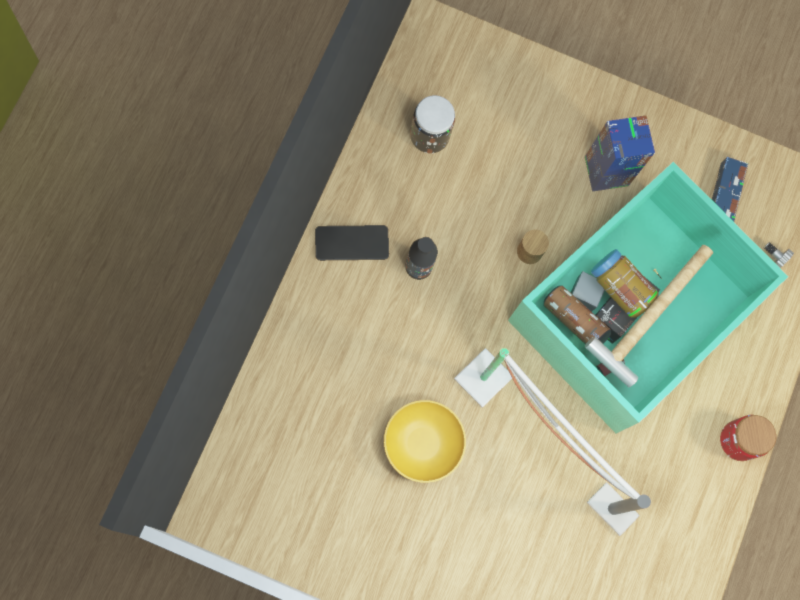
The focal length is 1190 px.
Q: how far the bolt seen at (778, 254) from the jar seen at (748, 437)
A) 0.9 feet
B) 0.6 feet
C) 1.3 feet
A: C
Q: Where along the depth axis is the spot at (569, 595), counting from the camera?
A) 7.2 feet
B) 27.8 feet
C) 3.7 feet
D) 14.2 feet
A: A
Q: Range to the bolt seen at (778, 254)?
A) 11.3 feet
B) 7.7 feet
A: B
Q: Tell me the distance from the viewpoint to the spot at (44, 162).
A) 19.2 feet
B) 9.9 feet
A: B
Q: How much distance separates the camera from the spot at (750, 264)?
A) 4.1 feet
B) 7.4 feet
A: B
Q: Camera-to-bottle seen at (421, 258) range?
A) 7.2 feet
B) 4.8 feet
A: A
